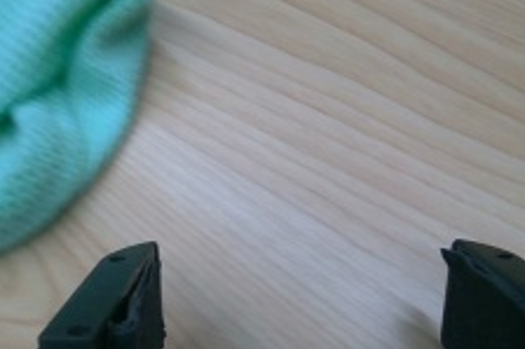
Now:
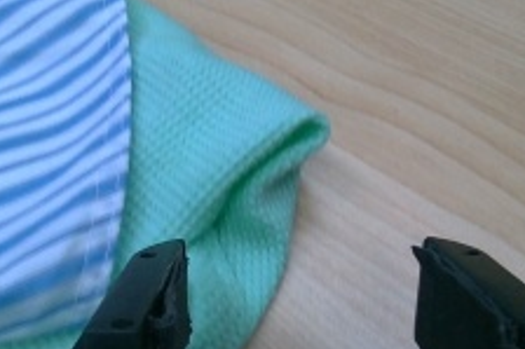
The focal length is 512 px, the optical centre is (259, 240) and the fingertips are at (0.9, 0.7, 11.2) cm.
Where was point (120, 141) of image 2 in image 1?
out of view
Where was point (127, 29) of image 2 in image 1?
out of view
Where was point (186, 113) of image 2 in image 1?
out of view
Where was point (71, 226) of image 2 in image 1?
out of view
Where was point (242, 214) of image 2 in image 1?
[80, 65]
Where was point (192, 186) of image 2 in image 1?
[24, 38]
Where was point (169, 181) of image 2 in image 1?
[3, 36]
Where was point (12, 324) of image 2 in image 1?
out of view
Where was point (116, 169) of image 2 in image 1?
out of view
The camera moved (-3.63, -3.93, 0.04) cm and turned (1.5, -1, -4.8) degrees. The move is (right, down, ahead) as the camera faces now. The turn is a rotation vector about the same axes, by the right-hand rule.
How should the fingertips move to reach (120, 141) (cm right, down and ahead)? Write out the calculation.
Same point in image 1: out of view, so can't triangulate
Depth ≈ 13.4 cm
Right of the camera = (x - centre x) * depth / focal length = (120 - 259) * 13.4 / 512 = -3.6 cm
Down from the camera = (y - centre y) * depth / focal length = (141 - 240) * 13.4 / 512 = -2.6 cm
From the fingertips = (right, down, depth) - fingertips = (-3.6, -2.6, 13.4) - (0.9, 0.7, 11.2) = (-4.5, -3.3, 2.2) cm
Would the fingertips close on that exact spot? no
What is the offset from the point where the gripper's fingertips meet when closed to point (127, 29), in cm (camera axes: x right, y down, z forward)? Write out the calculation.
Same point in image 1: out of view, so can't triangulate
Depth ≈ 15.1 cm
Right of the camera = (x - centre x) * depth / focal length = (127 - 259) * 15.1 / 512 = -3.9 cm
Down from the camera = (y - centre y) * depth / focal length = (29 - 240) * 15.1 / 512 = -6.2 cm
From the fingertips = (right, down, depth) - fingertips = (-3.9, -6.2, 15.1) - (0.9, 0.7, 11.2) = (-4.8, -6.9, 3.9) cm
Would the fingertips close on that exact spot? no
